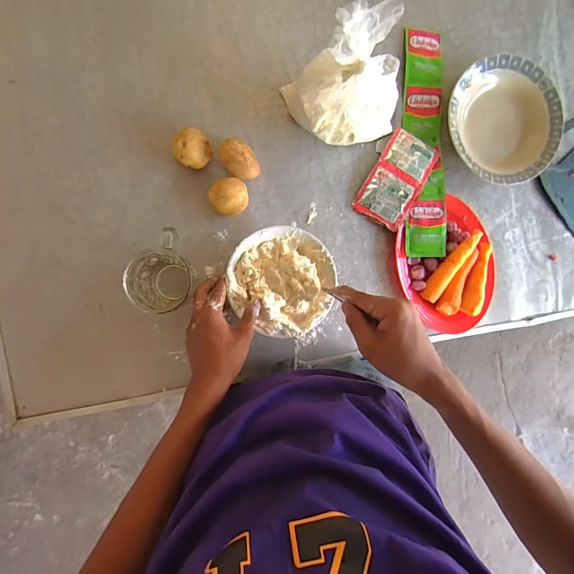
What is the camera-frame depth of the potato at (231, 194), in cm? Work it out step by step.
Edge pixels: (208, 196), (248, 196)
True size across the line of sight ≈ 6.0 cm
Apparent size = 248 - 208 = 40 px
Focal length ≈ 340 px
Depth = focal length * true size / apparent size = 340 * 6.0 / 40 = 51.0 cm
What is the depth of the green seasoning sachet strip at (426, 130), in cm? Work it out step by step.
Edge pixels: (420, 29), (425, 258)
True size across the line of sight ≈ 36.9 cm
Apparent size = sqrt((425 - 420)^2 + (258 - 29)^2) = 229 px
Depth = focal length * true size / apparent size = 340 * 36.9 / 229 = 54.8 cm
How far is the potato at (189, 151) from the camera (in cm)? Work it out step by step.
Edge pixels: (192, 127), (192, 169)
True size across the line of sight ≈ 6.1 cm
Apparent size = 169 - 127 = 42 px
Depth = focal length * true size / apparent size = 340 * 6.1 / 42 = 49.4 cm
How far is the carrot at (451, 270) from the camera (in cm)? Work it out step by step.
Edge pixels: (477, 229), (424, 300)
True size across the line of sight ≈ 14.4 cm
Apparent size = sqrt((477 - 424)^2 + (300 - 229)^2) = 89 px
Depth = focal length * true size / apparent size = 340 * 14.4 / 89 = 55.0 cm
